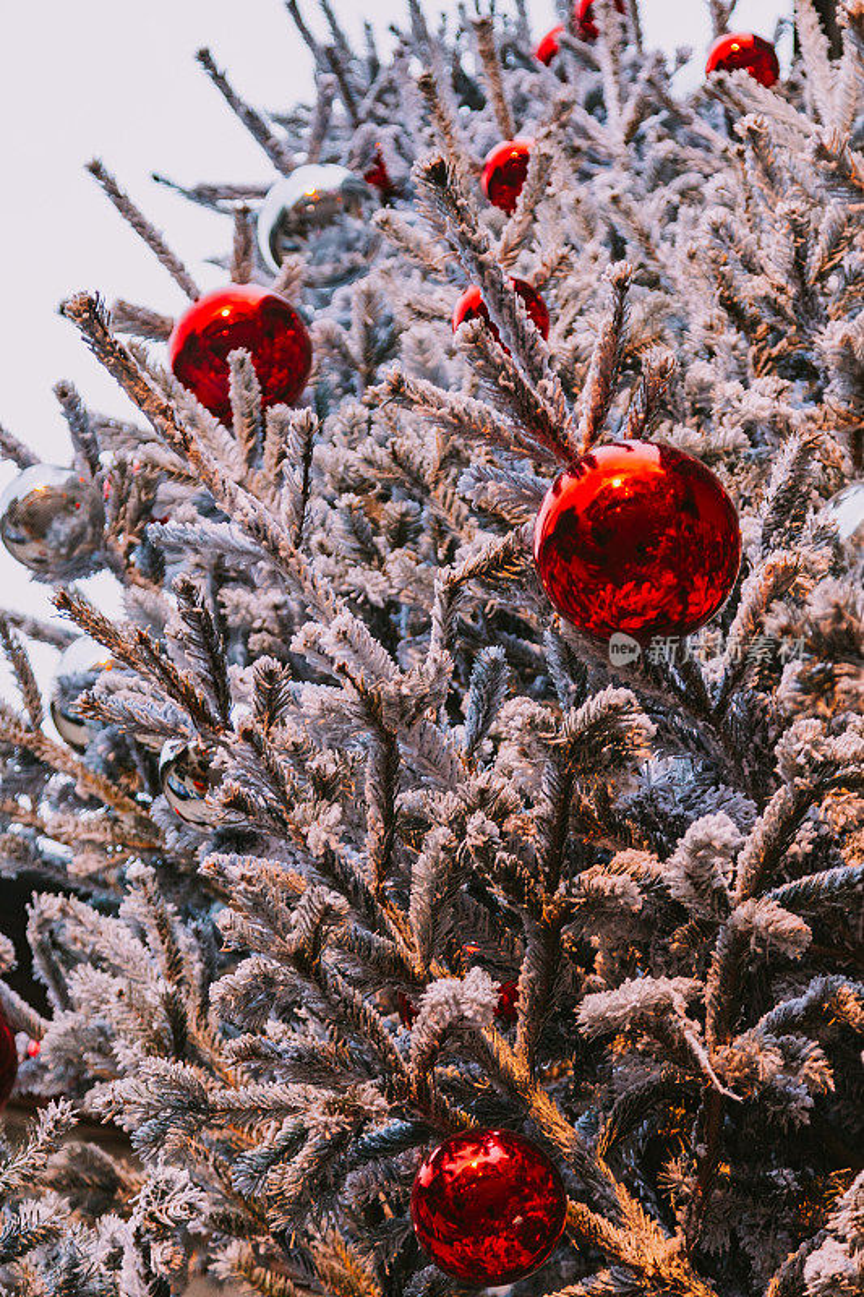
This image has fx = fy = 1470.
lens-to-shiny silver bauble seen at (308, 206) distance ... 167.4 cm.
the large red bauble seen at (637, 542) depth estimate ... 87.8 cm.
viewer distance to the point at (743, 736) ... 100.9 cm.
range to the point at (548, 446) ... 93.4 cm.
the point at (856, 1077) distance from lens ... 102.1 cm.
